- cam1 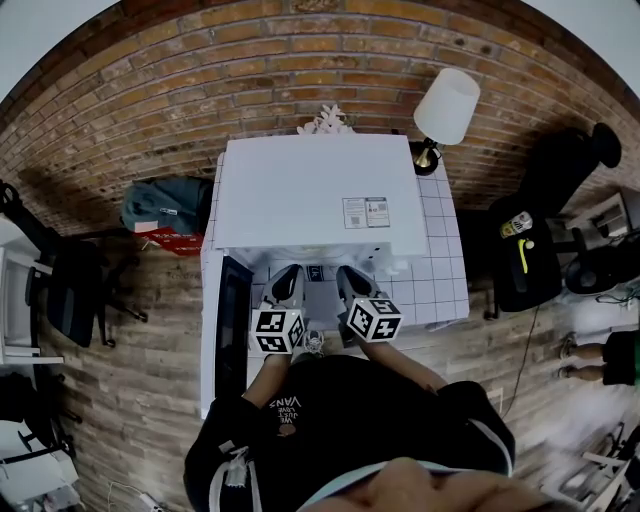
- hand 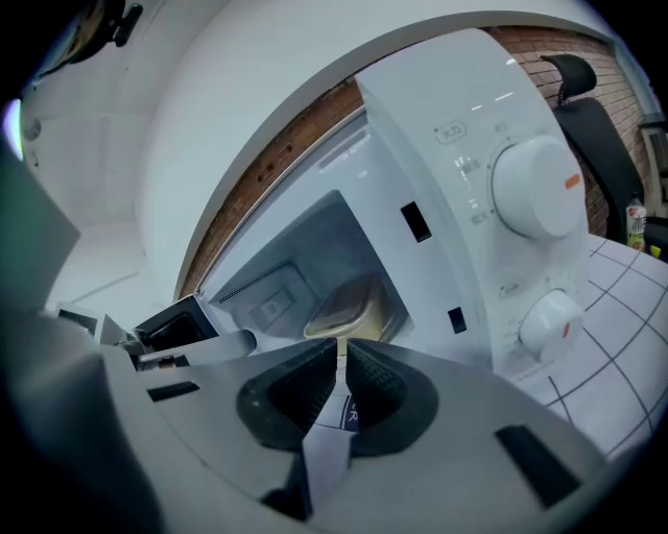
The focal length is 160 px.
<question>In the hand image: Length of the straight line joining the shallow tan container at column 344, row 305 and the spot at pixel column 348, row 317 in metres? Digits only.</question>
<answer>0.032</answer>
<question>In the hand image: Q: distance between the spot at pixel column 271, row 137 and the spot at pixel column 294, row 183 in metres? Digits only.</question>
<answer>0.629</answer>
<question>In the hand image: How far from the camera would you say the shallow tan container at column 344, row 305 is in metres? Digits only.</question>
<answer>0.225</answer>
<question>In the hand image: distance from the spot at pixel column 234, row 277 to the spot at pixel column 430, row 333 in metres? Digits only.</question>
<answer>0.211</answer>
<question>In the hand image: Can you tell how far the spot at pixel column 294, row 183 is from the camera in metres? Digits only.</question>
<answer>0.104</answer>
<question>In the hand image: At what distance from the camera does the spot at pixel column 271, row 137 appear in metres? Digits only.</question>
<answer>0.496</answer>
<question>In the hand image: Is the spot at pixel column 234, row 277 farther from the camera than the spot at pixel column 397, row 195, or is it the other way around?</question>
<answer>spot at pixel column 234, row 277</answer>
